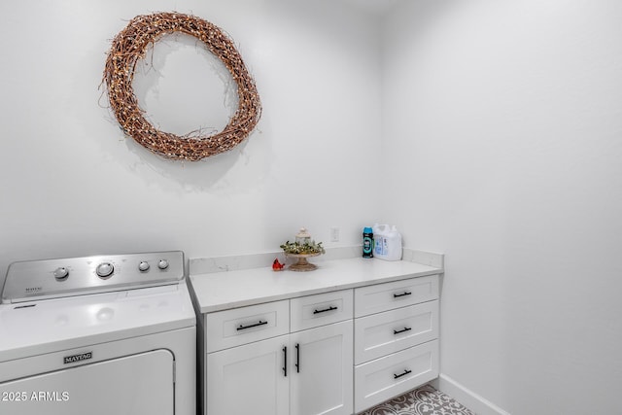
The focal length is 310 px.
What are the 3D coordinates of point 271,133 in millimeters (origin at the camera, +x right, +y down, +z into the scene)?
(-252, -472, 1981)

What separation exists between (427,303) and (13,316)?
197cm

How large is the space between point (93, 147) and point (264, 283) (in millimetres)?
1088

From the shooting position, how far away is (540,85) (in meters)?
1.47

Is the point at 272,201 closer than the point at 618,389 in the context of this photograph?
No

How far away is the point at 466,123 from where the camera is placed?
1.81 meters

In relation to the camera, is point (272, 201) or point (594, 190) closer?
point (594, 190)

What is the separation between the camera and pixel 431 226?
6.63 feet

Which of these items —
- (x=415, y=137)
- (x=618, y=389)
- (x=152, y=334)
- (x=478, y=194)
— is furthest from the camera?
(x=415, y=137)

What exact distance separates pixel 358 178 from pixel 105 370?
1831 mm

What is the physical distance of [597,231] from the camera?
51.2 inches

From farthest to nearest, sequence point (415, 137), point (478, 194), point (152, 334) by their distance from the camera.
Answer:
point (415, 137)
point (478, 194)
point (152, 334)

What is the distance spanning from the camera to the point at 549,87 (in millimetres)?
1442

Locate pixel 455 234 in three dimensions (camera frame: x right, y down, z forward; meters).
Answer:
(0.87, 0.16, 1.88)

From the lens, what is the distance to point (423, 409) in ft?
5.87

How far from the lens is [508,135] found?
160 cm

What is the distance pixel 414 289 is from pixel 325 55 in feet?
5.48

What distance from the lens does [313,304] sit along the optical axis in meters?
1.50

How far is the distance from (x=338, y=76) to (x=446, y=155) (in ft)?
3.10

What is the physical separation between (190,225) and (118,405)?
0.92 m

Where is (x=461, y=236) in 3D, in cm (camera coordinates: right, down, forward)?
(89, 17, 185)

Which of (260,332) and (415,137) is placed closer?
(260,332)

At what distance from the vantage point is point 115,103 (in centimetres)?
151
